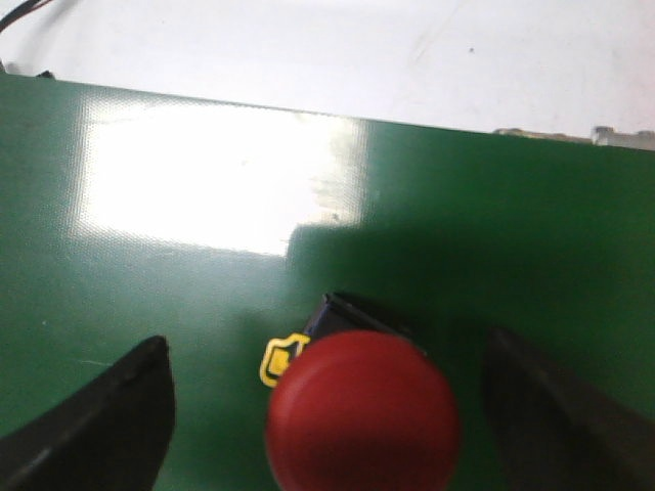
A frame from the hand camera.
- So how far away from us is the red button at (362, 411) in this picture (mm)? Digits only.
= 99
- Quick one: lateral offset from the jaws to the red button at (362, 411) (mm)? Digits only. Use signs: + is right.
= 5
